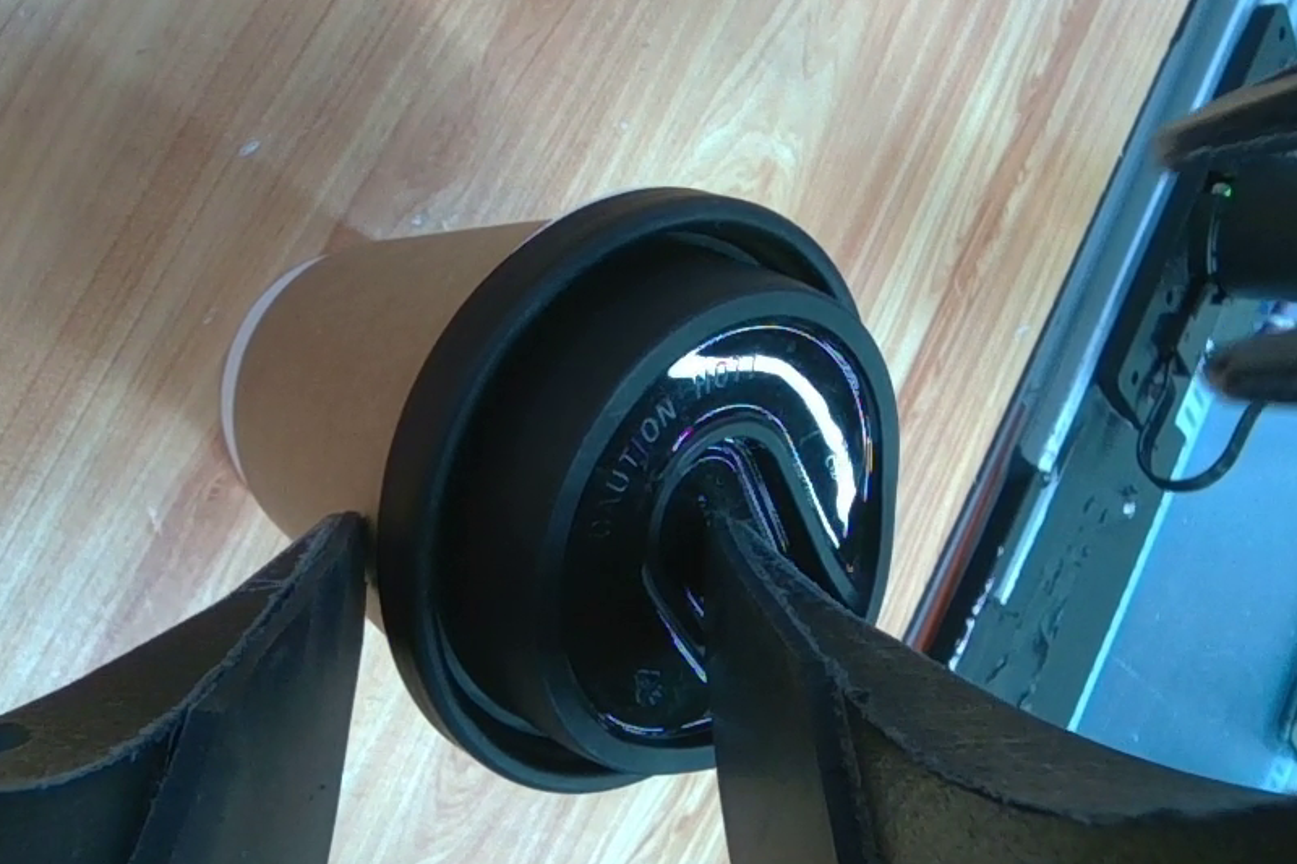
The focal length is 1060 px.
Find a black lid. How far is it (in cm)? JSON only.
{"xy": [655, 359], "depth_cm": 12.6}
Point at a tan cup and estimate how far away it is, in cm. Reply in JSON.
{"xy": [338, 334], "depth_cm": 16.5}
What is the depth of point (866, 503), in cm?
15.7
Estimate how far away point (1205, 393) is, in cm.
49.1
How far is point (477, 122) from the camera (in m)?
0.232
